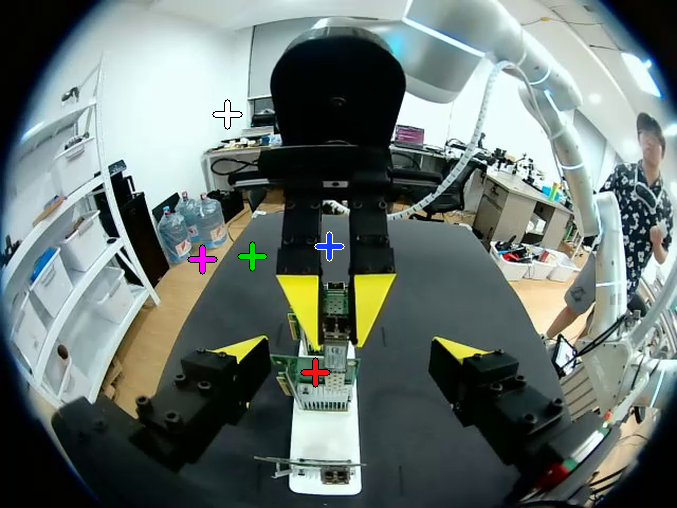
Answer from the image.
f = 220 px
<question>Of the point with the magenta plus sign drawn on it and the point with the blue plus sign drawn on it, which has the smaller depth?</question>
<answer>The point with the blue plus sign drawn on it.</answer>
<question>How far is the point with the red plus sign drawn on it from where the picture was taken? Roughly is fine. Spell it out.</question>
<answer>Sixteen centimetres.</answer>
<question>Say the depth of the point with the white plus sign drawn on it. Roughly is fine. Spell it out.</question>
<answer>Two hundred twenty-four centimetres.</answer>
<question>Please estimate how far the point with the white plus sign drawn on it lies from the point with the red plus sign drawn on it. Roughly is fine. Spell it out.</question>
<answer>Three hundred thirty-five centimetres.</answer>
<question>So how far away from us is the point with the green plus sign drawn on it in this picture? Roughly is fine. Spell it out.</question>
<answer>Forty-seven centimetres.</answer>
